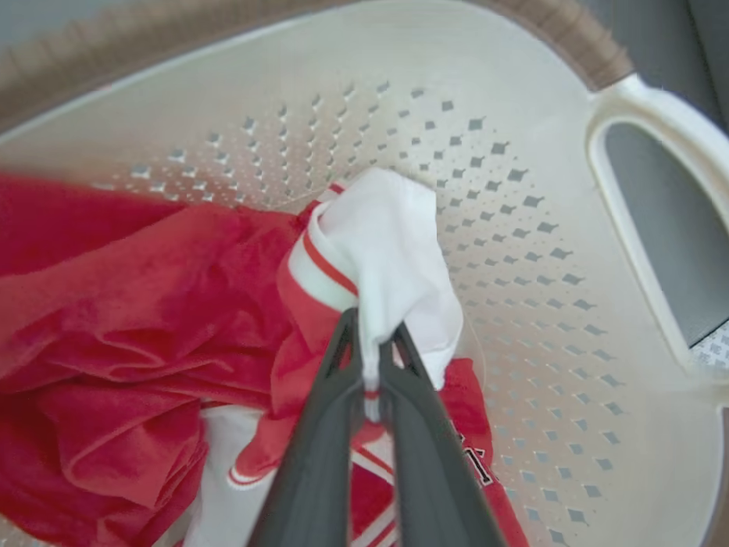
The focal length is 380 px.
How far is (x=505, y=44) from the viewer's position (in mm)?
111

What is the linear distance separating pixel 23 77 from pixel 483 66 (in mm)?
122

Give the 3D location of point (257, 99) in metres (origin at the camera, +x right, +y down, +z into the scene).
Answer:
(-0.036, -0.058, 0.128)

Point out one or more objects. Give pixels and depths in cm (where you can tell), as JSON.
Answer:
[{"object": "clothing", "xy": [136, 318]}, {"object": "basket", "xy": [564, 265], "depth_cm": 14.7}]

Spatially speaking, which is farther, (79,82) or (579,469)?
(579,469)

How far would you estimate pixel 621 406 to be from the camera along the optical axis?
0.491 ft

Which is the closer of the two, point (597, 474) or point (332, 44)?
point (332, 44)

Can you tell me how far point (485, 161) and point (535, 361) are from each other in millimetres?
100

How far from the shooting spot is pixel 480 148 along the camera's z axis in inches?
5.68

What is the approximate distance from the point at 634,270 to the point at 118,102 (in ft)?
0.540

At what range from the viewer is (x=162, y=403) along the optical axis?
0.150 meters

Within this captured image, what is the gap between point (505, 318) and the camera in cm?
19.0

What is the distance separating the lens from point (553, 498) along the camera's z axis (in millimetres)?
165

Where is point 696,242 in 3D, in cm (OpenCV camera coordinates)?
(27.6, -2.6, 31.1)

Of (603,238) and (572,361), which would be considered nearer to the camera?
(603,238)

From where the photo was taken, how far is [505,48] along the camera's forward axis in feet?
0.367

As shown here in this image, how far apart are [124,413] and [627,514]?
20.0 cm

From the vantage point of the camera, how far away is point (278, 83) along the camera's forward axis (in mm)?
125
